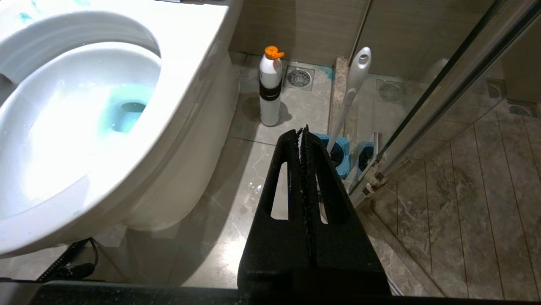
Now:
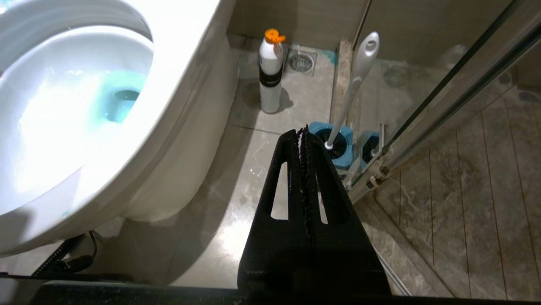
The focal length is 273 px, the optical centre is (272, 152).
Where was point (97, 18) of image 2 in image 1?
[108, 35]
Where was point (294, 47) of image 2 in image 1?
[292, 64]
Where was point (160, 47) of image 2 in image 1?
[168, 60]
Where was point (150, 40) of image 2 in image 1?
[158, 55]
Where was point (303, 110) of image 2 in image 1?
[301, 123]
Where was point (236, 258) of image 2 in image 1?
[235, 265]
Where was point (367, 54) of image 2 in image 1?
[360, 67]
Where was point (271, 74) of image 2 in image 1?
[270, 88]
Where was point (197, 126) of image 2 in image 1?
[199, 138]
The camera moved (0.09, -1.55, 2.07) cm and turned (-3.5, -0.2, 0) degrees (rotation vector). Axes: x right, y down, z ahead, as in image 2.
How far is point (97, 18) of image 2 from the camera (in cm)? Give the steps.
Same point in image 1: (108, 35)
Lens distortion: small
Without the rotation = (108, 35) rotated by (3.5, 0.2, 0) degrees = (105, 15)
Parallax in x = 105 - 97 = 8 px, too small to triangulate
Depth ≈ 48.2 cm
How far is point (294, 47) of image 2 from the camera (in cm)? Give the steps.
Same point in image 1: (292, 64)
Lens distortion: small
Without the rotation = (292, 64) rotated by (3.5, 0.2, 0) degrees = (293, 45)
Parallax in y = 45 - 47 = -2 px, too small to triangulate
Depth ≈ 95.6 cm
